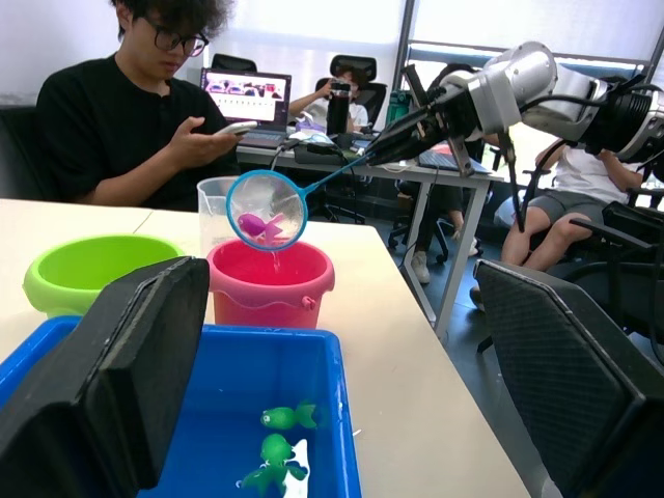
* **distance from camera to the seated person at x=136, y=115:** 92 cm
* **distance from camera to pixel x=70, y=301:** 29 cm
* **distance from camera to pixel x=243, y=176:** 35 cm
